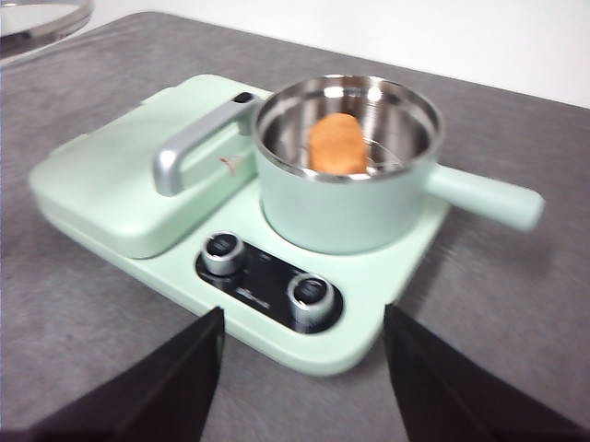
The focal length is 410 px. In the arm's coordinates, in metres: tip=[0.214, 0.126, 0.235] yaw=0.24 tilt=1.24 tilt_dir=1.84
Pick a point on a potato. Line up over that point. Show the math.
Potato: pixel (336, 144)
Going straight down, the gripper lands: below the image
Gap right in the image ≈ 0.022 m
Gap up in the image ≈ 0.215 m
Image right, in the arm's axes = (cos(yaw), sin(yaw)) = (cos(0.24), sin(0.24)) = (0.971, 0.238)
Image up, in the arm's axes = (-sin(yaw), cos(yaw)) = (-0.238, 0.971)
Move = gap right · image right + gap up · image up = 0.022 · (0.971, 0.238) + 0.215 · (-0.238, 0.971) = (-0.030, 0.214) m
New position = tip + move = (0.214, 0.126) + (-0.030, 0.214) = (0.184, 0.340) m
Distance to move = √((-0.030)² + 0.214²) = 0.216 m
Lined up before the move (within 0.02 m)? 0.216 ≥ 0.02, so no
